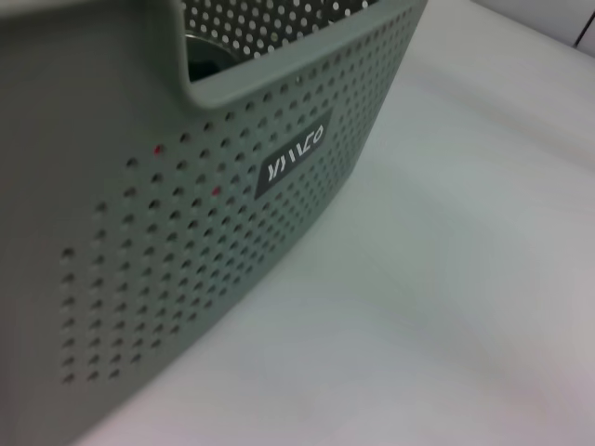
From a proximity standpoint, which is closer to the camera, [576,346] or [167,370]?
[167,370]

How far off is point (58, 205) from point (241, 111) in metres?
0.07

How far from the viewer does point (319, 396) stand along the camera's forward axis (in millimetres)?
276

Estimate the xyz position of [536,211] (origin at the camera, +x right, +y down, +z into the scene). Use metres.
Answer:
(0.188, -0.012, 0.439)

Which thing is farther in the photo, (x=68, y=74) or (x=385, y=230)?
(x=385, y=230)

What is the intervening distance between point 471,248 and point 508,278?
3.0cm

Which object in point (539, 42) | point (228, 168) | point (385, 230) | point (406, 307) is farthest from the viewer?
point (539, 42)

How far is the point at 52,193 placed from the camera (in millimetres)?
131

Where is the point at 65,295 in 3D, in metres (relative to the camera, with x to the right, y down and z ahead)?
(-0.063, 0.019, 0.160)

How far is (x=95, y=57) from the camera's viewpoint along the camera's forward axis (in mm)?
116

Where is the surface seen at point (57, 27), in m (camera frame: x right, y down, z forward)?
(-0.042, -0.036, 0.103)

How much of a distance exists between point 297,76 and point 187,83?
0.236 ft

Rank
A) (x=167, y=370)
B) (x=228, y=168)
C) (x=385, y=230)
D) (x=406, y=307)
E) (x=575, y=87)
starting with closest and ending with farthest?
(x=228, y=168) < (x=167, y=370) < (x=406, y=307) < (x=385, y=230) < (x=575, y=87)

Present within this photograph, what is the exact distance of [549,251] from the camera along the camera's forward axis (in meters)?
0.41

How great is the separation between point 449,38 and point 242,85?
565mm

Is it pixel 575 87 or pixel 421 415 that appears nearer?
pixel 421 415

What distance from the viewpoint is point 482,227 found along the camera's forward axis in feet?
1.33

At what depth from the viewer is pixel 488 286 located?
1.192ft

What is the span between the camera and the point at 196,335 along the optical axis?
266 millimetres

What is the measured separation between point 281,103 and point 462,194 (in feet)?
0.87

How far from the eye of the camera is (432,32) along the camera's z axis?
26.06 inches

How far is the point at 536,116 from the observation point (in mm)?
564

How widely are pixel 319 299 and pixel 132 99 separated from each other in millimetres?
206
